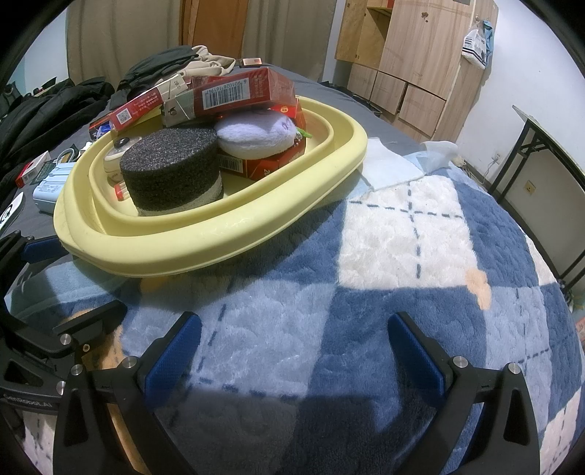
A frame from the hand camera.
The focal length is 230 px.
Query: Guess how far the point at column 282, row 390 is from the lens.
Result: Around 9.3 centimeters.
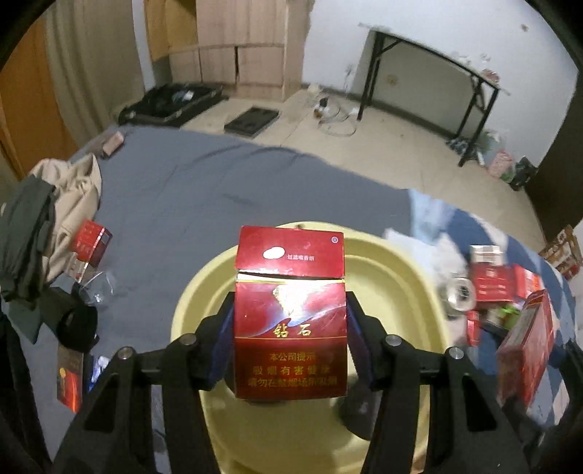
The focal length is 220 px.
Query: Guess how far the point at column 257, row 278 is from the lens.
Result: Around 11.1 centimeters.
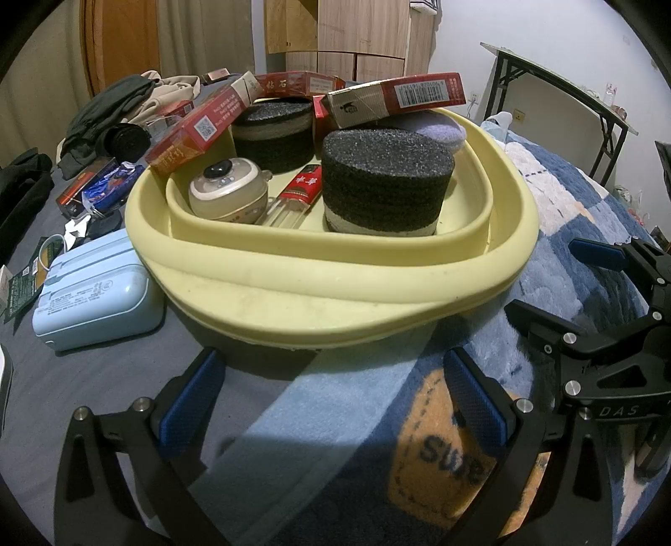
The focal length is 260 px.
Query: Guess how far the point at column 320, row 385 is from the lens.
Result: Around 9.2 centimeters.
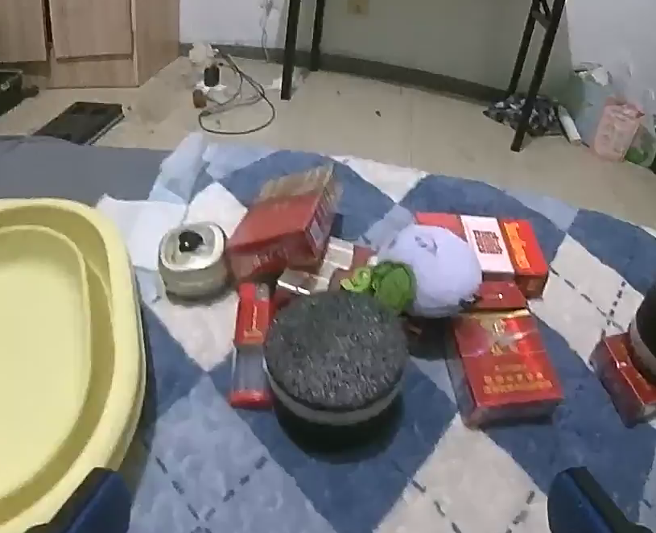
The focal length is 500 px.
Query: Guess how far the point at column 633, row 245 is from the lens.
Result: Around 38.2 centimeters.
